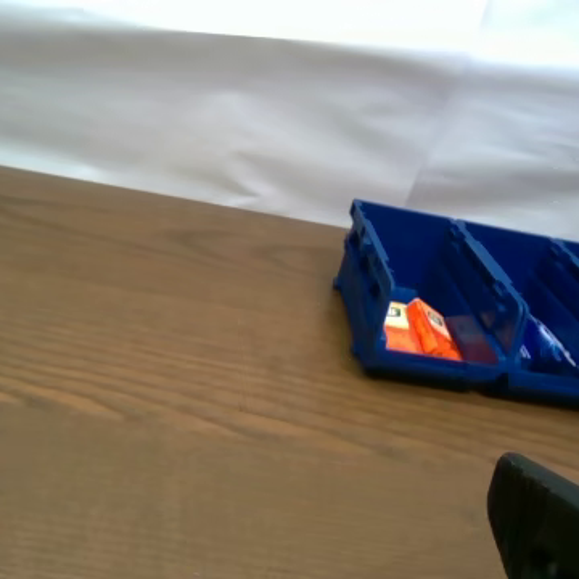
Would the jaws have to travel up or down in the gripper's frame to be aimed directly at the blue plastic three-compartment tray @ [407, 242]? down
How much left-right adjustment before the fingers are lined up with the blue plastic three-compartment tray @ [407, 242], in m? 0.146 to the right
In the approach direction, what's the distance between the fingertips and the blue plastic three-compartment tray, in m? 0.402
